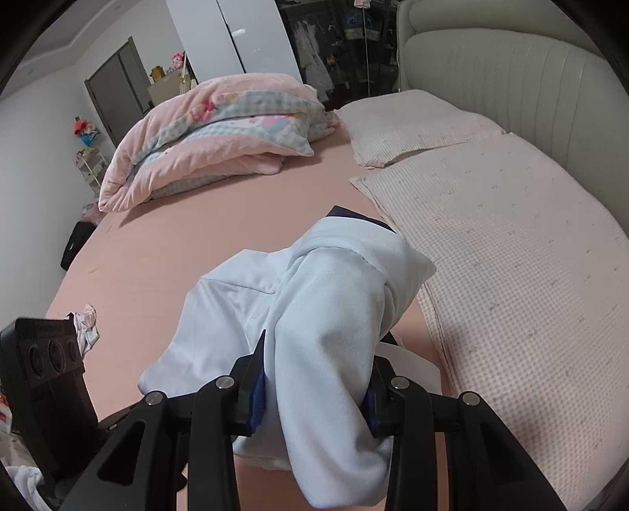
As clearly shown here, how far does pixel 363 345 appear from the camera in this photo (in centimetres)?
8.2

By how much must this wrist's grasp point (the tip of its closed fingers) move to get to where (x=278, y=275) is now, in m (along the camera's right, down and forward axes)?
(-0.023, -0.035, 0.018)

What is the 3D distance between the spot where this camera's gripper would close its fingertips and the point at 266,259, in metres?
0.068

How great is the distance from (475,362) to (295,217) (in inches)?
15.95

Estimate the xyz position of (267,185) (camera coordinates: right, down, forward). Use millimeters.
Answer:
(-124, -232, 607)

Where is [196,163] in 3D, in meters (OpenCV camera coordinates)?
(-0.349, -0.326, 0.606)

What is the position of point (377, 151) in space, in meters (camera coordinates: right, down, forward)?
(0.155, -0.294, 0.520)

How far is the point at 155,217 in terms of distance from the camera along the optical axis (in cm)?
72.6

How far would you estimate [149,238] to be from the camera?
2.060 ft

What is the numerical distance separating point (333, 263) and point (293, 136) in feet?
1.968

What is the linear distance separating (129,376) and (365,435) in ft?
1.517

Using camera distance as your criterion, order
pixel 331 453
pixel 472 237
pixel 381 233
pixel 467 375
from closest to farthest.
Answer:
pixel 331 453 < pixel 381 233 < pixel 467 375 < pixel 472 237

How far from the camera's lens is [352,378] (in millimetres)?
76

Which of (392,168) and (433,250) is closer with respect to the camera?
(433,250)

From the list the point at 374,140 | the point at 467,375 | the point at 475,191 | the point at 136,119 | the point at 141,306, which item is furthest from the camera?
the point at 136,119

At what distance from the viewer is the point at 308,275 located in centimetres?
9.9

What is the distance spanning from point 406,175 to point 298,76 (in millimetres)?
1689

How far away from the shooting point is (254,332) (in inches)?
4.77

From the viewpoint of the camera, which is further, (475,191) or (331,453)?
(475,191)

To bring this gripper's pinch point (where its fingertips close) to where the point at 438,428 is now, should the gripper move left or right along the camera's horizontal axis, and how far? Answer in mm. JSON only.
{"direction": "right", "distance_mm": 39}

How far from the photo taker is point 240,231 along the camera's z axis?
49.7cm

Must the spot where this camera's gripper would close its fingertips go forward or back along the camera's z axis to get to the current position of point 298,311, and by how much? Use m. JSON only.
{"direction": "back", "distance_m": 0.040}

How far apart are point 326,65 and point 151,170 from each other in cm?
159.2

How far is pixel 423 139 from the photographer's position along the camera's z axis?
18.86 inches

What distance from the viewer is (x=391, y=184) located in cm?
40.8

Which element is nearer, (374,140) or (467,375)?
(467,375)

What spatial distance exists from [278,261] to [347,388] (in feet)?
0.337
